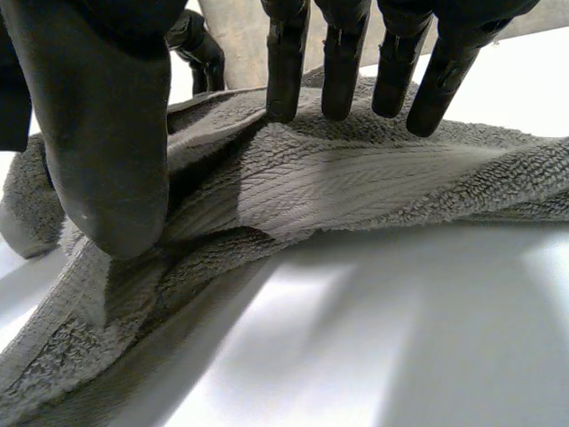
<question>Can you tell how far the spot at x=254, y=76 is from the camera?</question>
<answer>Maybe 861 mm.</answer>
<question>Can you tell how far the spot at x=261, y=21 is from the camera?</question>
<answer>Maybe 776 mm.</answer>
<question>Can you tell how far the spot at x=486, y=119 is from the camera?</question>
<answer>Maybe 345 mm.</answer>
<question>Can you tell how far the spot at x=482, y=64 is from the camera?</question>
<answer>Maybe 494 mm.</answer>
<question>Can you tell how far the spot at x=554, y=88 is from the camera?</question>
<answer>Maybe 360 mm.</answer>
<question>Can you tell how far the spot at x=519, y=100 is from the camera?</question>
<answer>Maybe 361 mm.</answer>
